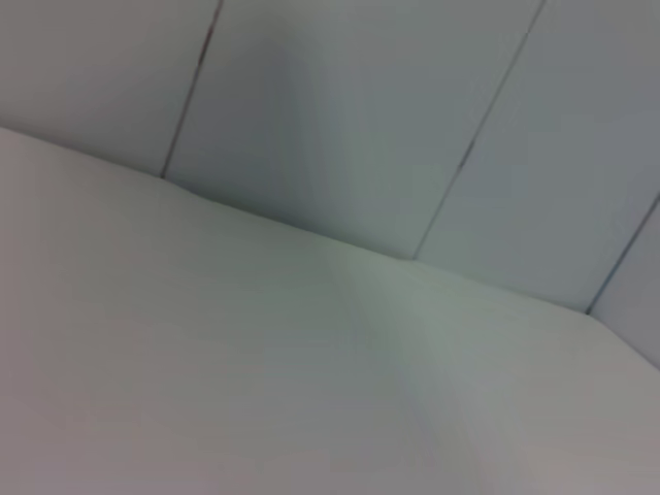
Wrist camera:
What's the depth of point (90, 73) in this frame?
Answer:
73.9 cm
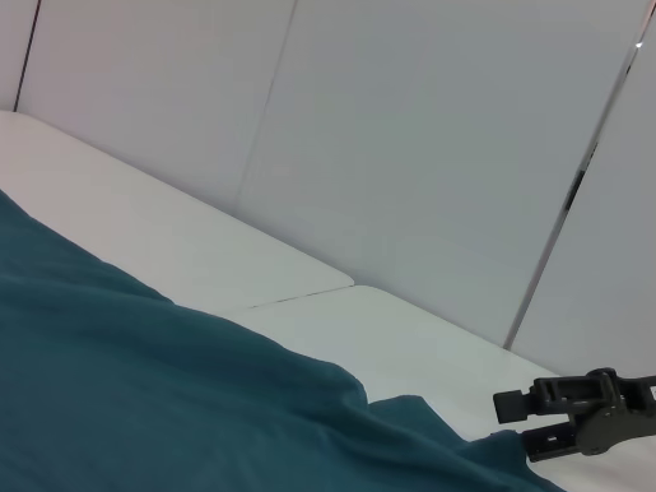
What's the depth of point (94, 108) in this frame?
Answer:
105.7 cm
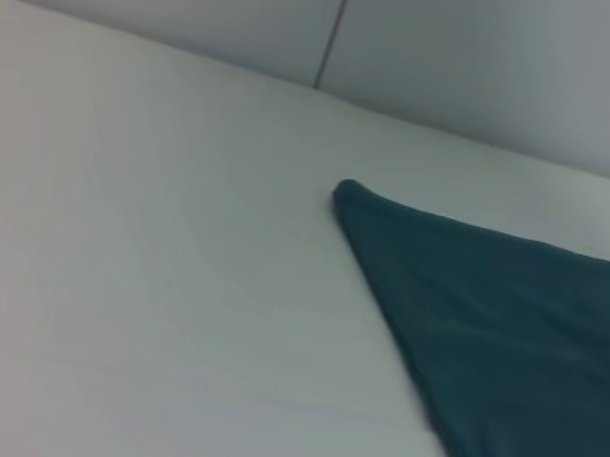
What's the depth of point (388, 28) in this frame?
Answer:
91.1 cm
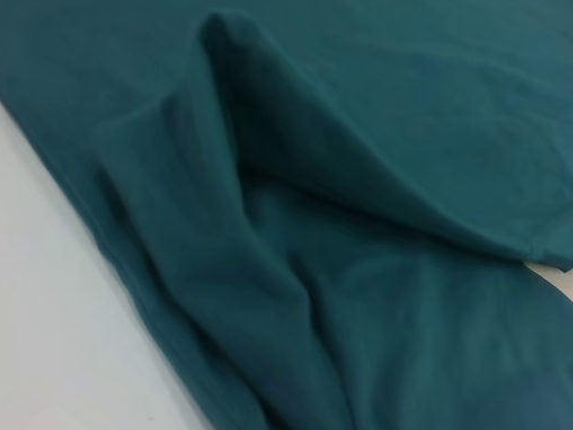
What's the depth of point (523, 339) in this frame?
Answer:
29.2 cm
